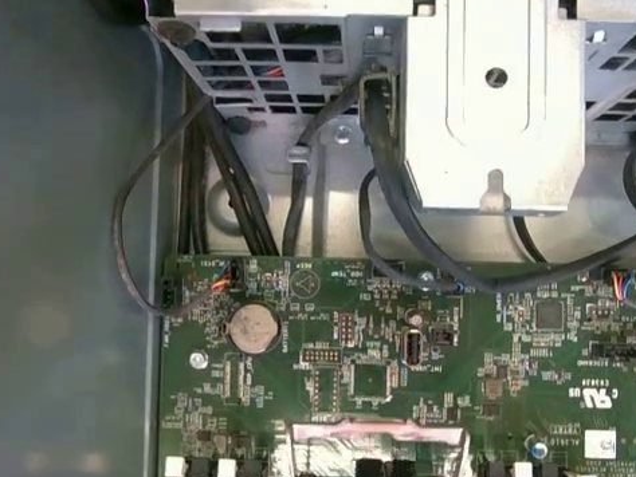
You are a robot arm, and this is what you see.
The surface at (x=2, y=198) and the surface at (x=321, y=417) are 14.4 centimeters apart.
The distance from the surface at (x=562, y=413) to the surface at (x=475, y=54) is 15.1 centimeters.
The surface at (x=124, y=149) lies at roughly 19.6 centimeters from the camera.
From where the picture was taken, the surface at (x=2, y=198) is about 12.7 centimeters away.
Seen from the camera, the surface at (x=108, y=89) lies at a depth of 18.5 centimeters.
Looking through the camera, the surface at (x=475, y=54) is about 14.4 centimeters away.
